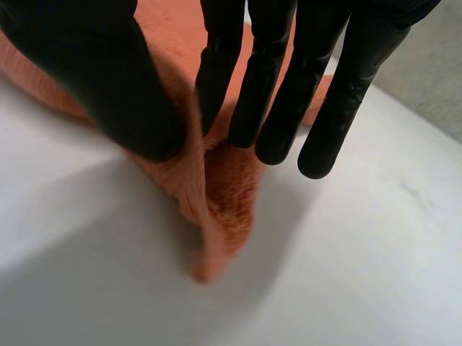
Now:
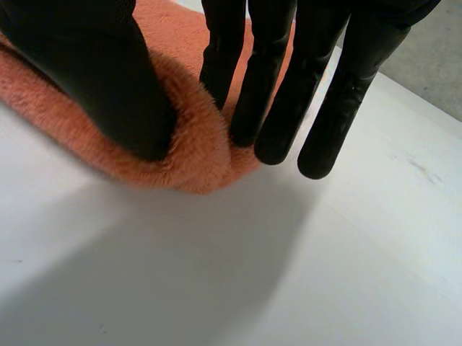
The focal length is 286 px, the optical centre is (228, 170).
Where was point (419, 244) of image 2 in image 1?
[406, 291]
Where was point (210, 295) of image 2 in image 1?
out of view
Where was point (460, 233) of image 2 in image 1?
[455, 274]
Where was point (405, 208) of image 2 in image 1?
[391, 242]
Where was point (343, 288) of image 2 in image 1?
out of view
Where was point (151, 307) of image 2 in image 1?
out of view
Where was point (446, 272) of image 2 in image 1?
[439, 331]
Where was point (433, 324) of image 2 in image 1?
out of view
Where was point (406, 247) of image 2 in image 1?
[389, 296]
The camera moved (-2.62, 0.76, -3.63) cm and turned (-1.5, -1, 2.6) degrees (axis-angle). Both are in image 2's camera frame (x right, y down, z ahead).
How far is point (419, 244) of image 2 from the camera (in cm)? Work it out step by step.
Match in image 1: (406, 291)
Lens distortion: small
Corrected for the turn = (406, 291) rotated by (1.5, 1, -2.6) degrees = (416, 275)
Shift in y = 275 - 244 = 31 px
Pixels from centre = 275 - 170 = 105 px
Depth = (focal length * move down - pixels from centre * move ahead) / shift = (286 * 0.76 - 105 * (-3.63)) / 31 = (217.36 - (-381.15)) / 31 = 598.51 / 31 = 19.3 cm
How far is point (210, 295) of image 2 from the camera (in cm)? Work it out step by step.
Match in image 1: out of view, so can't triangulate
Depth ~ 11.1 cm
